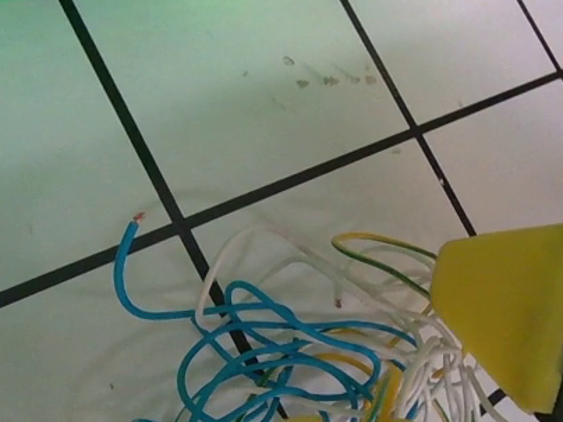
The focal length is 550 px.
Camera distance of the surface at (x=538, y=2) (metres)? Estimated at 0.267 m.
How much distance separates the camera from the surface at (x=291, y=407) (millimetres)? About 162 mm.
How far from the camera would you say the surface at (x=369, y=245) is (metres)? The depth is 0.189 m.
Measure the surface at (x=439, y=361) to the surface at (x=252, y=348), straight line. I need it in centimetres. They're about 6.1 cm apart.
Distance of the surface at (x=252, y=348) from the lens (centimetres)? Maybe 16.4 cm.
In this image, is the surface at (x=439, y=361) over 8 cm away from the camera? yes
